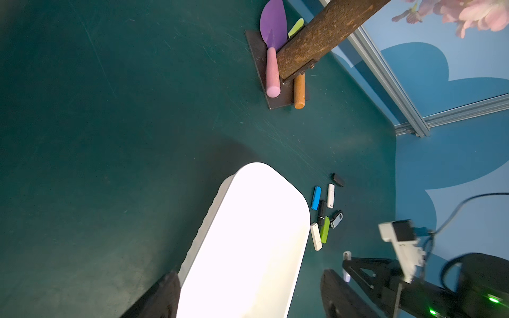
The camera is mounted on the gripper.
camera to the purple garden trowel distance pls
0.346 m, roughly.

